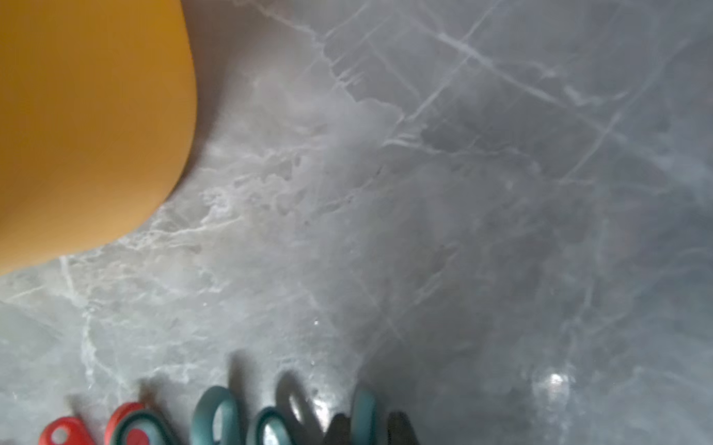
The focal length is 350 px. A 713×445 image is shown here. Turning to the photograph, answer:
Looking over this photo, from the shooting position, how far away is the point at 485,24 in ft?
0.30

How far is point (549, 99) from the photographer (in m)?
0.09

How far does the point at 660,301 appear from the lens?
87mm

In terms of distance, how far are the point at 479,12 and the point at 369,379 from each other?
0.10 m

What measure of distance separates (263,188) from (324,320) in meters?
0.04

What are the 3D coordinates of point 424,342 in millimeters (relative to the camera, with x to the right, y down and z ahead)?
(19, 32, 97)

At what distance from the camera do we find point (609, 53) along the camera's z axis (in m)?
0.09

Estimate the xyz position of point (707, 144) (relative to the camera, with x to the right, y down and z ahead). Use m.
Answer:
(0.085, -0.017, 0.084)

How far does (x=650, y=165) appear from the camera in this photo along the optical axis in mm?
86

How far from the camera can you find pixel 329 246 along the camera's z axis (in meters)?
0.10

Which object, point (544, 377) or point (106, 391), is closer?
point (544, 377)

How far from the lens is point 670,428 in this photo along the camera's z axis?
8.7cm

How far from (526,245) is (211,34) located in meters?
0.10

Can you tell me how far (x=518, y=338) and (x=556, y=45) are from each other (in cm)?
7.1

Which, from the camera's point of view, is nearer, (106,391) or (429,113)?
(429,113)

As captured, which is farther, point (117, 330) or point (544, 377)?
point (117, 330)

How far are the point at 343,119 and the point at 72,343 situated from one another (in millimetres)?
115

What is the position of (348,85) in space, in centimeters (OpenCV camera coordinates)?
(-0.2, -3.5, 9.7)

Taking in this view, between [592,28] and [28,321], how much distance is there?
190 millimetres

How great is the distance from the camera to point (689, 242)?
8.5 centimetres

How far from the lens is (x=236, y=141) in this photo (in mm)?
103
